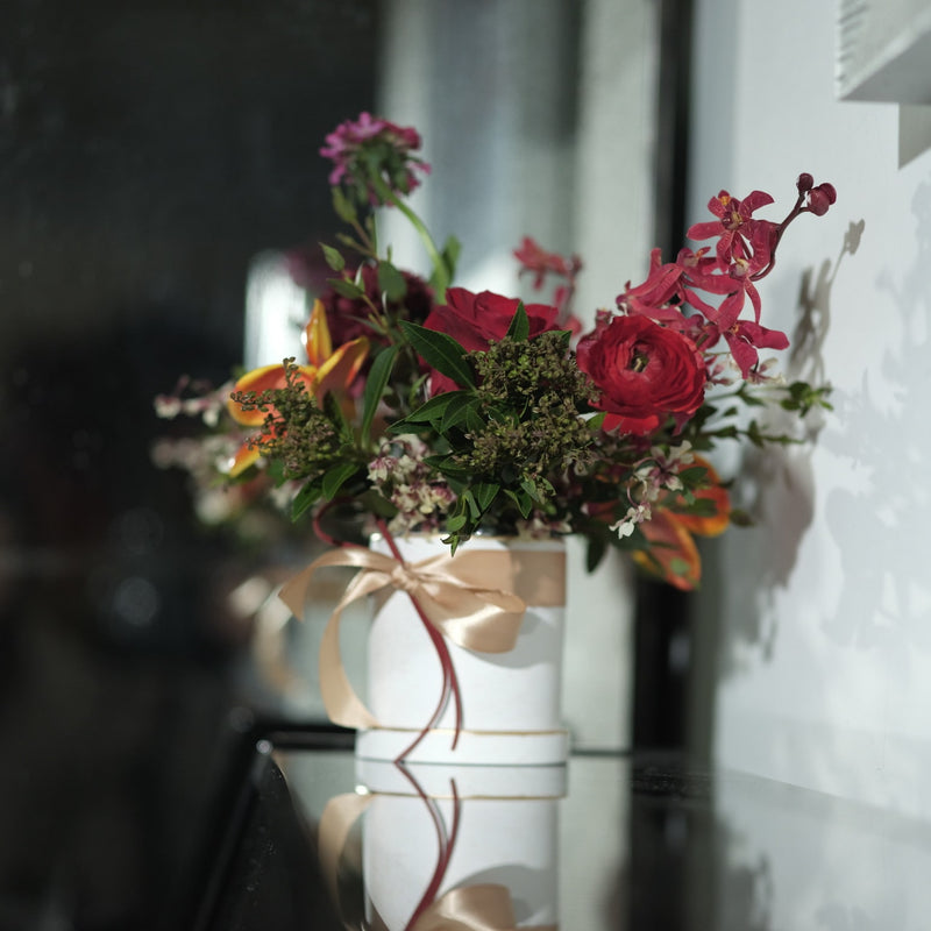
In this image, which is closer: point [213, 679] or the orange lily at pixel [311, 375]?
The orange lily at pixel [311, 375], I think.

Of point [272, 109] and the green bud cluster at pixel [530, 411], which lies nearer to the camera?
The green bud cluster at pixel [530, 411] is in front.

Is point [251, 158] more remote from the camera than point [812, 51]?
Yes.

